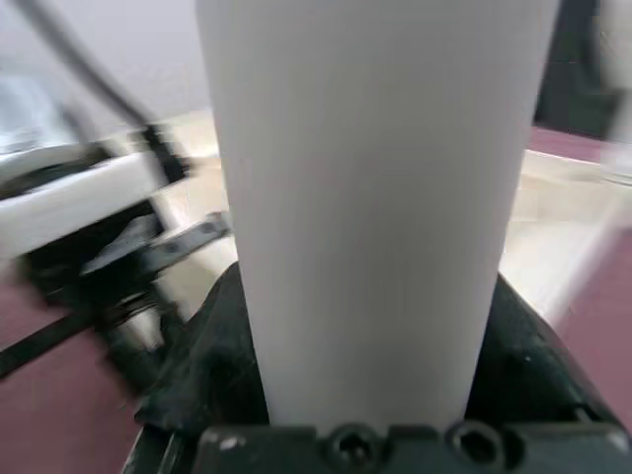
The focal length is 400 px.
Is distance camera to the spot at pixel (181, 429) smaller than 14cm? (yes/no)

Yes

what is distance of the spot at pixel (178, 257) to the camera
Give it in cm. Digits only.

17

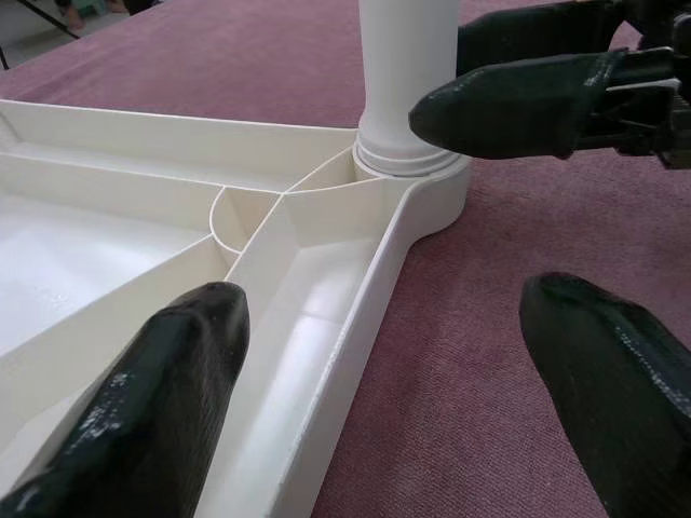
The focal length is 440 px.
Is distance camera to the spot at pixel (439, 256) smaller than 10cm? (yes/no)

No

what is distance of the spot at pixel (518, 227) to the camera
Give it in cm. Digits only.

22

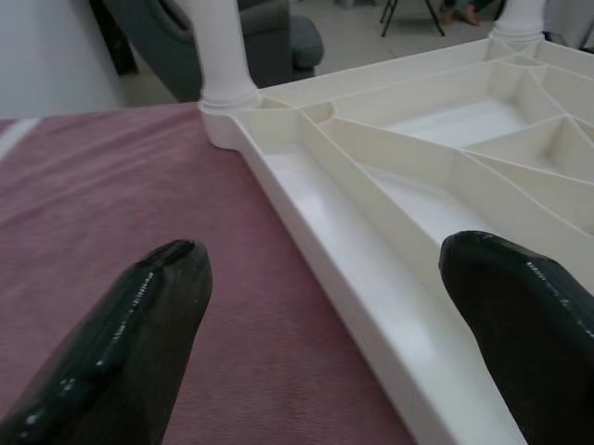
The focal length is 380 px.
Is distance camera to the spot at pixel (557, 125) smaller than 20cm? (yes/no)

No

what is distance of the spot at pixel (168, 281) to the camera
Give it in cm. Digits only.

7

